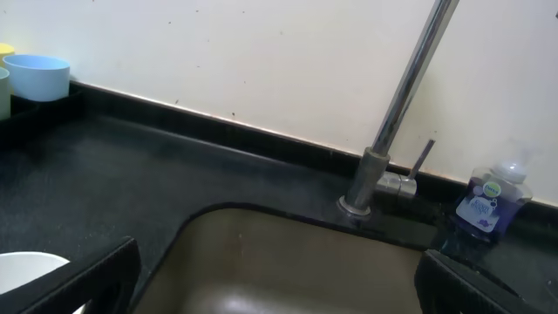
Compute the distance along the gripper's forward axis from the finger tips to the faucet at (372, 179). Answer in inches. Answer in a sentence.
The forward distance from the fingertips along the tool axis to the faucet at (372, 179) is 10 inches.

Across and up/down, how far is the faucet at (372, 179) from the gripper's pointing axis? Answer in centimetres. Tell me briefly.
Shift 12 centimetres right and 13 centimetres down.

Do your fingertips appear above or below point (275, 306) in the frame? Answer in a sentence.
In the frame, the fingertips are above point (275, 306).

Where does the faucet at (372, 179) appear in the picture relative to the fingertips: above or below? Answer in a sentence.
The faucet at (372, 179) appears above the fingertips in the picture.

